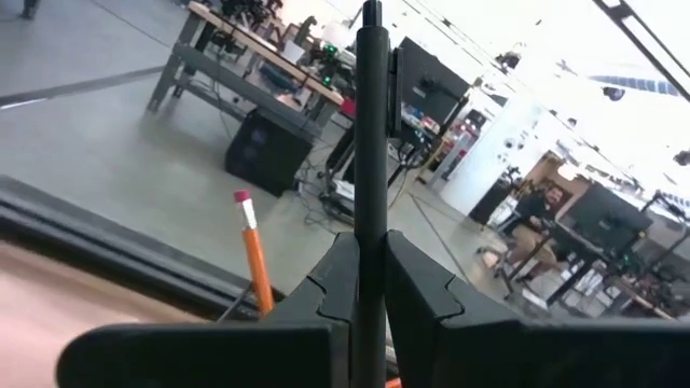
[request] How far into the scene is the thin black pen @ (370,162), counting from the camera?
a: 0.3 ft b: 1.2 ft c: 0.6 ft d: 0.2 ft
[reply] a
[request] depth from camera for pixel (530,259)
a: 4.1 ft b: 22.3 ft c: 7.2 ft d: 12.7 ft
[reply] d
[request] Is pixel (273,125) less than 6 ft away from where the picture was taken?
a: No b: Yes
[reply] a
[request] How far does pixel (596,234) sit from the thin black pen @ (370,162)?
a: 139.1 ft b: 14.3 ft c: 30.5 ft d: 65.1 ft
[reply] b
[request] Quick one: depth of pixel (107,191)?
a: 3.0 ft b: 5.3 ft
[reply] b
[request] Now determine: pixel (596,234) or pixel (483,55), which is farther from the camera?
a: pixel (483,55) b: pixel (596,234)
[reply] a
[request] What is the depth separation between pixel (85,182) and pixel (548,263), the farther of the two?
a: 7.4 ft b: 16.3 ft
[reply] a
